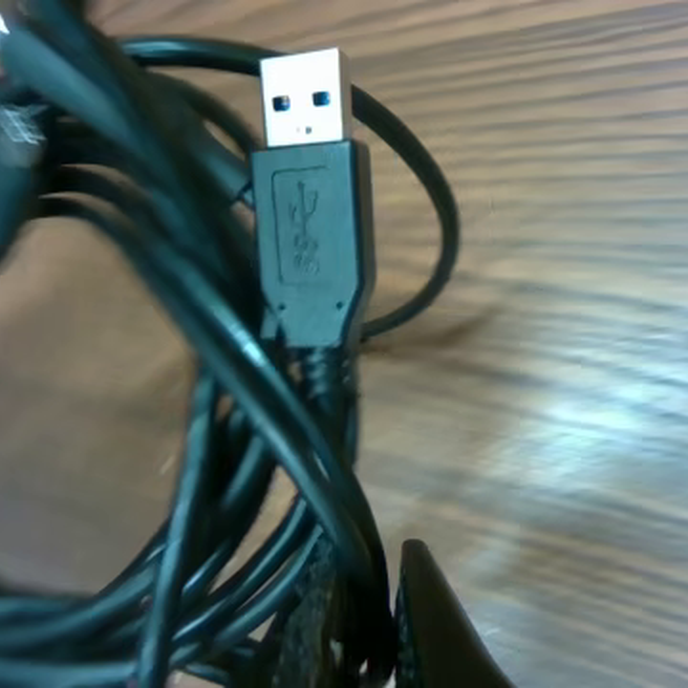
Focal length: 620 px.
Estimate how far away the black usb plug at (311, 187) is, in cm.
9.7
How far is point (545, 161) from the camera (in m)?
0.211
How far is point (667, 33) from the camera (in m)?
0.207
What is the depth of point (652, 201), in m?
0.196
